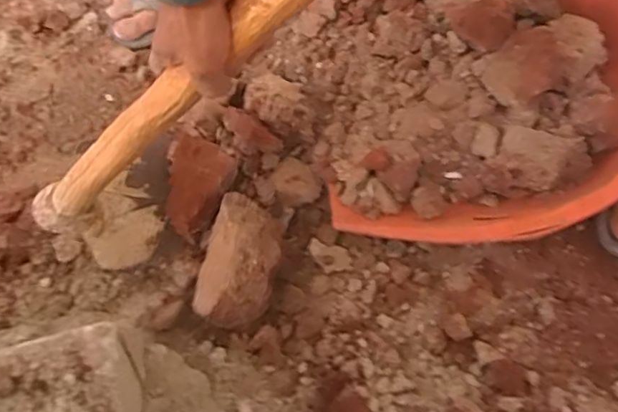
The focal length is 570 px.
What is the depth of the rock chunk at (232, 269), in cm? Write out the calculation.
Opposite edges: (256, 202), (222, 328)
Actual size: about 15.1 cm
Size in the image = sqrt((256 - 222)^2 + (328 - 202)^2) = 131 px
Distance from the camera = focal length * actual size / size in the image = 570 * 15.1 / 131 = 65.7 cm
